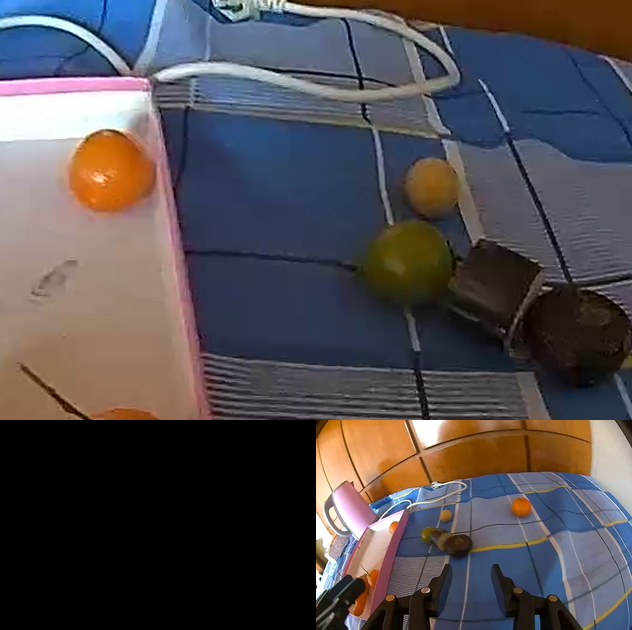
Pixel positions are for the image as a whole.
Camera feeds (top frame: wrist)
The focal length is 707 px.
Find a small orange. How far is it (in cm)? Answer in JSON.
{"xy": [109, 170], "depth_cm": 27.3}
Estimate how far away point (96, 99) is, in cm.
31.9
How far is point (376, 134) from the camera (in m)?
0.358
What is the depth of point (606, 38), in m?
0.513
